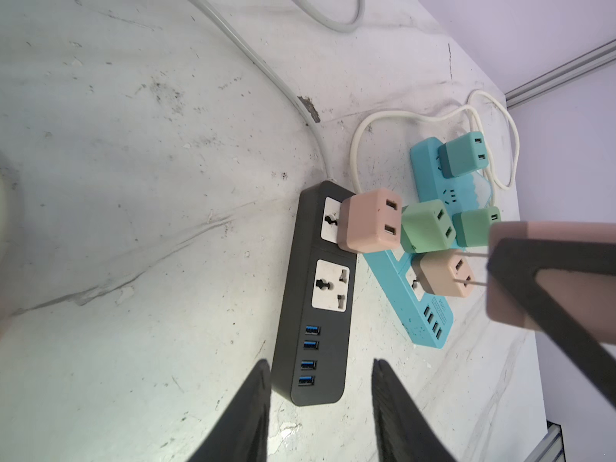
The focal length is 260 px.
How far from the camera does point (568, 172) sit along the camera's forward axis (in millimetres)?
549

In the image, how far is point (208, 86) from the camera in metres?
0.205

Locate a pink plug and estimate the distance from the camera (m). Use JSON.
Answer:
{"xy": [586, 280], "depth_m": 0.087}

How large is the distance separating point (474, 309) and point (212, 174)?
1.355ft

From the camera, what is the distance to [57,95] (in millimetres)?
157

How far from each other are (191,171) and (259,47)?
0.422ft

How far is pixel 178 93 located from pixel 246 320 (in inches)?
6.36

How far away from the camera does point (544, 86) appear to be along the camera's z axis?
22.97 inches

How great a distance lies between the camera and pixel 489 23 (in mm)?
474

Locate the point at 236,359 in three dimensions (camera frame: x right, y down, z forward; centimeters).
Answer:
(-5.0, 8.5, 19.1)

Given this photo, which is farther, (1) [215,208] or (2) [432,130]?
(2) [432,130]

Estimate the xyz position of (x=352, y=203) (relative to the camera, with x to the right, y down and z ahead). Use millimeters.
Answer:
(36, -21, 206)

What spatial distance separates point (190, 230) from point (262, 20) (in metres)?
0.192

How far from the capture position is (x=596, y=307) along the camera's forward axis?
0.278 feet

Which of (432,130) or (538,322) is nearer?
(538,322)

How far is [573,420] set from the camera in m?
0.517

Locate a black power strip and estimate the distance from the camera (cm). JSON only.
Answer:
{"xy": [318, 295], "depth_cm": 20.0}

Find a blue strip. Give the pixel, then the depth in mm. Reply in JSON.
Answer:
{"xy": [426, 320], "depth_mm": 269}

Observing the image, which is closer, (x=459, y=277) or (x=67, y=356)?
(x=67, y=356)

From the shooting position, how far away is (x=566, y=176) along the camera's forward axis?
550mm
